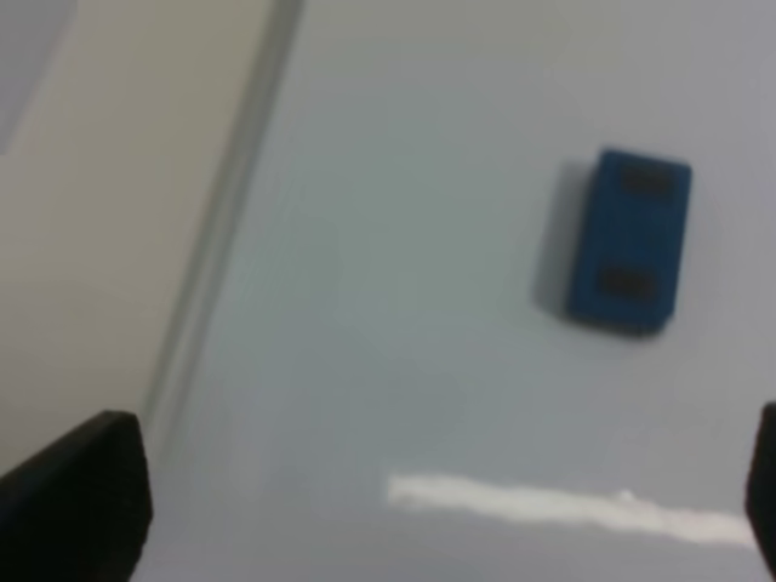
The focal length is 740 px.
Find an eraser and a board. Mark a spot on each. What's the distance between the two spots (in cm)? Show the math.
Eraser: at (633, 241), depth: about 41.8 cm
Board: at (400, 364), depth: about 42.1 cm
Difference across the image: about 14.9 cm
Depth difference = 42.1 - 41.8 = 0.3 cm
Distance = sqrt(difference across the image^2 + depth difference^2) = sqrt(14.9^2 + 0.3^2) = 14.9 cm
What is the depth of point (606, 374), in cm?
41.5
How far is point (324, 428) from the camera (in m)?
0.410
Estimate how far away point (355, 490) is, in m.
0.398
